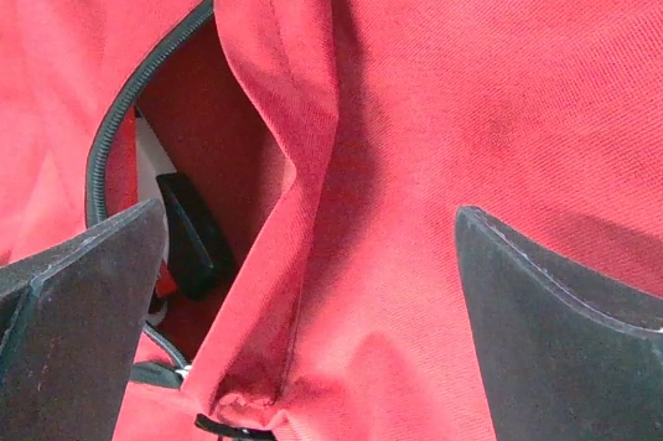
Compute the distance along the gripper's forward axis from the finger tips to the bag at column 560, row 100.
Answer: 46 millimetres.
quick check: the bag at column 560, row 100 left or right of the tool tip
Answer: Right.
